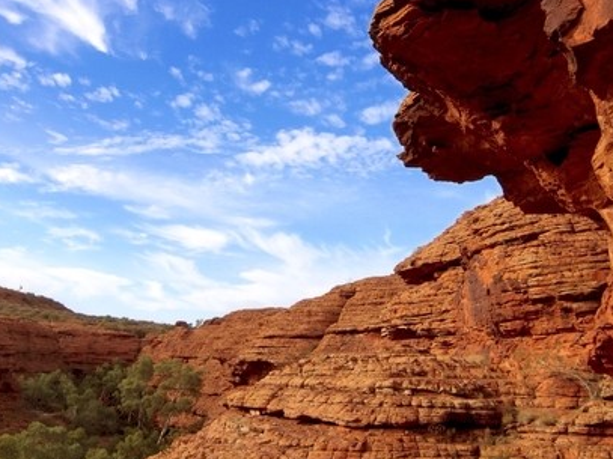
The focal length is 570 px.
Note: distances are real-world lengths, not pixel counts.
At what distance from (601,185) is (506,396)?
10.1m

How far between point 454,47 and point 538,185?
5.39 meters

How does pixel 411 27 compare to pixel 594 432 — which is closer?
pixel 411 27

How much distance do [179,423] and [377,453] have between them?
2898cm

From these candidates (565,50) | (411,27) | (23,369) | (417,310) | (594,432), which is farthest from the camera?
(23,369)

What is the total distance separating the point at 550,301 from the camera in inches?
788

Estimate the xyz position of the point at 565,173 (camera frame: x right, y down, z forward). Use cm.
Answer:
(514, -110, 1143)

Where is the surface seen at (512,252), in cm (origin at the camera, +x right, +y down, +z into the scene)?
(796, 89, 2213)

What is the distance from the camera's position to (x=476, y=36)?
383 inches

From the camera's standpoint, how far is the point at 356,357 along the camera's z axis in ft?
64.9

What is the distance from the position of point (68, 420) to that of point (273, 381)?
29374 mm

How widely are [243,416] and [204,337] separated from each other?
38203 millimetres

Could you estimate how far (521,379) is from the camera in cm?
1895

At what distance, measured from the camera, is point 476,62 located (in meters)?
10.2

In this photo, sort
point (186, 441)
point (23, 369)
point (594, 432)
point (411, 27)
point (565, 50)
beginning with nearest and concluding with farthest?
point (565, 50) < point (411, 27) < point (594, 432) < point (186, 441) < point (23, 369)

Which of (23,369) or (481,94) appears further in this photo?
(23,369)

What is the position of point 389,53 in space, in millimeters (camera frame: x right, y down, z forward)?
(1512, -3216, 10518)

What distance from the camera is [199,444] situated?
1877cm

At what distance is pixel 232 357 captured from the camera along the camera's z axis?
163 feet

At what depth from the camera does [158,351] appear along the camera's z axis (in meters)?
58.2

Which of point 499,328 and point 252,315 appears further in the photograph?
point 252,315

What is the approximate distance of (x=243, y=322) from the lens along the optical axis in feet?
181

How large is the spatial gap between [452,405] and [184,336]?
149 feet
